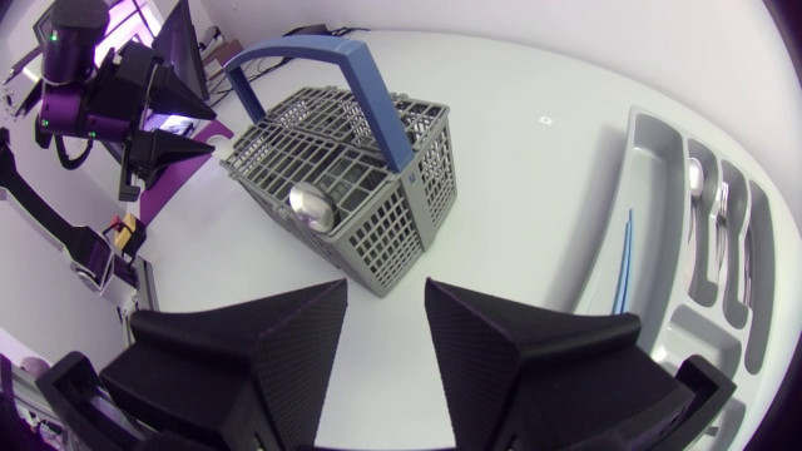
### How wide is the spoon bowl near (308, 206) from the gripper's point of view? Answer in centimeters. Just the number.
2.1

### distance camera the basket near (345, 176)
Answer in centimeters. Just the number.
20.6

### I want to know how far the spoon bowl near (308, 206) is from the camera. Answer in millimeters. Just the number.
169

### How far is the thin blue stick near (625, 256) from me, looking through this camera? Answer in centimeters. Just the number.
20.8

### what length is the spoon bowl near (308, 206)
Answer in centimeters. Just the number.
3.7

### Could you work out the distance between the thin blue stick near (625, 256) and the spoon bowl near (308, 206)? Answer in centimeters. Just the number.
29.0

